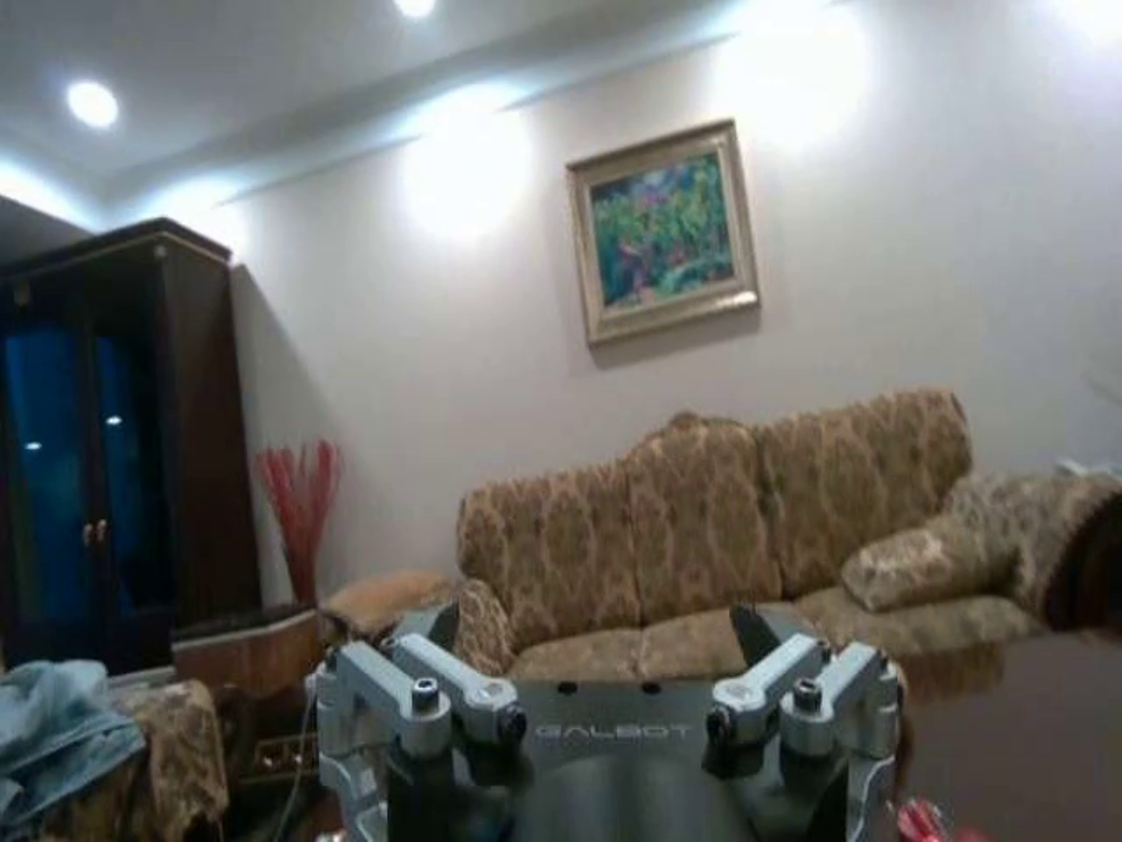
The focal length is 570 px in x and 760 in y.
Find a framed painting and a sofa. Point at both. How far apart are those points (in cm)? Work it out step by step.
Framed painting: at (663, 230), depth ≈ 264.1 cm
Sofa: at (737, 509), depth ≈ 223.1 cm
Gap in the image plane ≈ 95.5 cm
Depth gap = 264.1 − 223.1 = 41.0 cm
Distance = √(gap in the image plane² + depth gap²) = √(95.5² + 41.0²) = 103.9 cm
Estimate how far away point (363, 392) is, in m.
2.839
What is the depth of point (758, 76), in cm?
260.0
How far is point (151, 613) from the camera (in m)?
2.508
